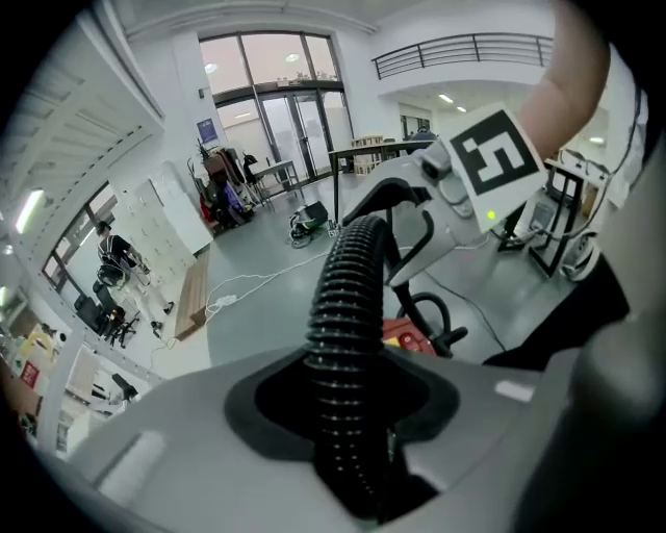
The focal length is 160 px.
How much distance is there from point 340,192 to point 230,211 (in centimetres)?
204.9

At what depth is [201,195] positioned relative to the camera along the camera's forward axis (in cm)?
213.4

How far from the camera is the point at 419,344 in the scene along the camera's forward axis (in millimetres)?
297

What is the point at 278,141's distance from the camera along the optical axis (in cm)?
299.6

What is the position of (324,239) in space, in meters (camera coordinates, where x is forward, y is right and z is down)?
(1.495, -0.128, -0.243)

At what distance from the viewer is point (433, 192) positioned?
0.441 ft

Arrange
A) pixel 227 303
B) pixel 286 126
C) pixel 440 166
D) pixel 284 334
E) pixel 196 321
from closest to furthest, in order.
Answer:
pixel 440 166, pixel 284 334, pixel 227 303, pixel 196 321, pixel 286 126

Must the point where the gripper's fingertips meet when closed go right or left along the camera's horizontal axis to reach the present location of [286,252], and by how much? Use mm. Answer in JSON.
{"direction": "left", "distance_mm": 500}

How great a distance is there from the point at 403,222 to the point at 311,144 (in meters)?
3.637

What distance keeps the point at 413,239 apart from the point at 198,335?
2328 millimetres

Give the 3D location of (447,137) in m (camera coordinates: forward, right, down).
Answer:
(0.091, 0.091, -0.105)

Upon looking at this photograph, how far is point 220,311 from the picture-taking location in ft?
3.425

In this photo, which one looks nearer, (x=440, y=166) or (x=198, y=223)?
(x=440, y=166)

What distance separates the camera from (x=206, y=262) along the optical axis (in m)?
2.000

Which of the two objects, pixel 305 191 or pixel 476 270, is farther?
pixel 305 191

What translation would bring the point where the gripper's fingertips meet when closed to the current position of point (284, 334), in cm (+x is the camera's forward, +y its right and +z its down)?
(71.5, -30.9, 34.3)

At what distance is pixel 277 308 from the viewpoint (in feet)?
3.203

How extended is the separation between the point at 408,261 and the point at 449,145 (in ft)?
0.389

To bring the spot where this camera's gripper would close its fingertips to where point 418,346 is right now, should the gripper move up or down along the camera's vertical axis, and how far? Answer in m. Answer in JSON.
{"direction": "down", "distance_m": 0.121}

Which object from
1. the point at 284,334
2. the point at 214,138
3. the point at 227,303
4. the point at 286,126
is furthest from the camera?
the point at 286,126

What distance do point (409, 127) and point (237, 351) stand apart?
729.8 cm

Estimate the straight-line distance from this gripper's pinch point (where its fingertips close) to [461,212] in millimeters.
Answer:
149

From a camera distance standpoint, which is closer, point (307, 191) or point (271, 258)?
point (271, 258)

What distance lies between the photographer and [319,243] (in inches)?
57.77

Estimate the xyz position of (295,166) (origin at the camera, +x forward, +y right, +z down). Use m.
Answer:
(3.506, -1.071, -2.504)

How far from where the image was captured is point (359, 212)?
0.627 ft

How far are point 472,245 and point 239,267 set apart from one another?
217.4 cm
